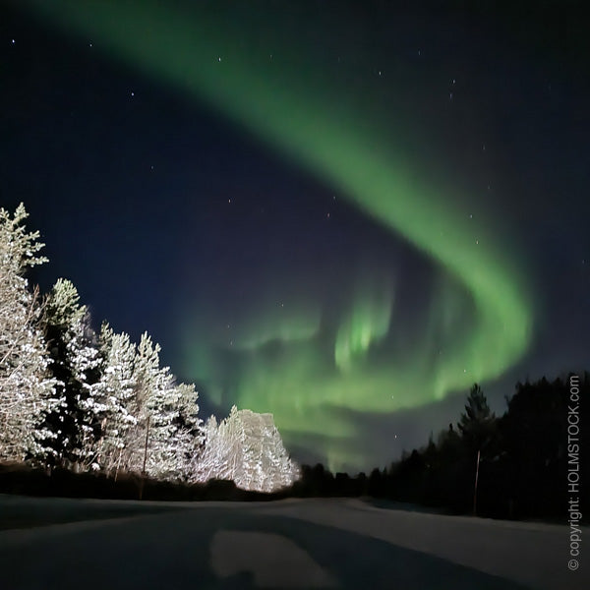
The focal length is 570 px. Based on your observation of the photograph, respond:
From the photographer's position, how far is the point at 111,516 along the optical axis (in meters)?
16.9

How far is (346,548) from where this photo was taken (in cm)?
1120

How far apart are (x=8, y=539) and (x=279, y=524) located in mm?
7736

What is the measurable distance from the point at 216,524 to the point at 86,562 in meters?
7.08

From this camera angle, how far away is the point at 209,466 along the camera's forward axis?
5884 cm

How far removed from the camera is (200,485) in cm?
4797

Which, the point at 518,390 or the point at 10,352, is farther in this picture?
the point at 518,390

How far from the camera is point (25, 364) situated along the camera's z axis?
2688cm

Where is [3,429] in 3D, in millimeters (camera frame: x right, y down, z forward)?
(-13508, 6219, 26234)

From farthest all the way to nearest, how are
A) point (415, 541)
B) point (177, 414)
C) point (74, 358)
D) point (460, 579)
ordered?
point (177, 414) → point (74, 358) → point (415, 541) → point (460, 579)

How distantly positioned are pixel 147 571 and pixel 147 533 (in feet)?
15.6

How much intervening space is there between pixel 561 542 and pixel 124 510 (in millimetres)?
13152

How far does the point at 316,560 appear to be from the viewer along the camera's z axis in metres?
9.45

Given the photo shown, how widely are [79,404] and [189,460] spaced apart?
2507cm

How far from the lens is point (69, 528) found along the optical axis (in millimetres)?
12312

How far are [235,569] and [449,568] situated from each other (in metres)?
3.48

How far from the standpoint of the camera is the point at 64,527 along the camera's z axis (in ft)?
41.1

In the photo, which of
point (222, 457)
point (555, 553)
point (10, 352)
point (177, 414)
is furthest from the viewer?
point (222, 457)

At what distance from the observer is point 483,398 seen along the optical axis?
5881cm

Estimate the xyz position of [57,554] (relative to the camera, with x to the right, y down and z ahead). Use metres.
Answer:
(-3.61, 3.94, 8.62)

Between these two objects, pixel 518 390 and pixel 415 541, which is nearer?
pixel 415 541

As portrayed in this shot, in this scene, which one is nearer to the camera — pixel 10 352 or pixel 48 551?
pixel 48 551

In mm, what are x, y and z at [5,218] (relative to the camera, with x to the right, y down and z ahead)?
(-14136, -3720, 27641)
